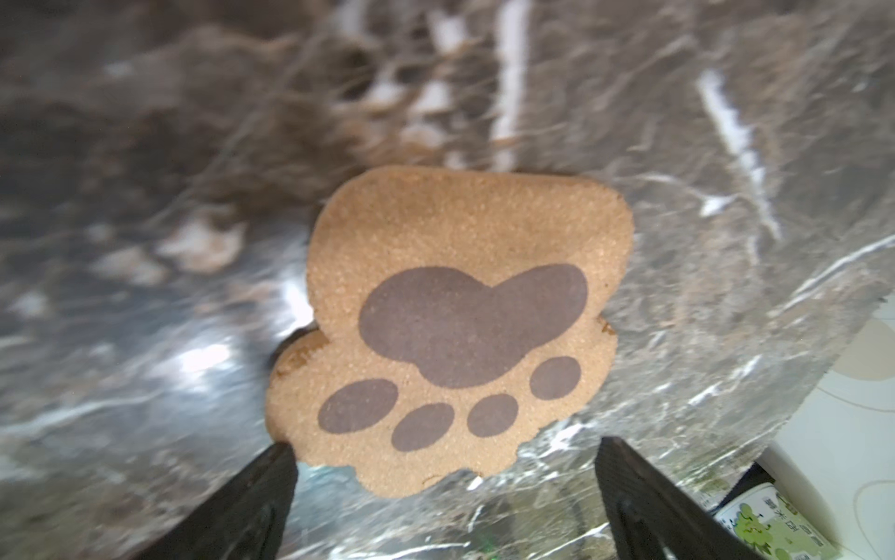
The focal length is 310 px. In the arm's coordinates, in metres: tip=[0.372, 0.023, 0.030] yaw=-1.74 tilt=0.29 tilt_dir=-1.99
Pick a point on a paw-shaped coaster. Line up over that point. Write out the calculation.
Paw-shaped coaster: pixel (467, 271)
Going straight down, the gripper lands at: (436, 416)
Gap right in the image ≈ 0.009 m
Gap up in the image ≈ 0.052 m
Image right, in the arm's axes = (cos(yaw), sin(yaw)) = (cos(-1.74), sin(-1.74)) = (-0.168, -0.986)
Image up, in the arm's axes = (-sin(yaw), cos(yaw)) = (0.986, -0.168)
Move = gap right · image right + gap up · image up = 0.009 · (-0.168, -0.986) + 0.052 · (0.986, -0.168) = (0.050, -0.018) m
Goal = tip + move = (0.372, 0.023) + (0.050, -0.018) = (0.422, 0.005) m
Length of the move = √(0.050² + (-0.018)²) = 0.053 m
Lined up before moving (within 0.02 m)? 0.053 ≥ 0.02, so no
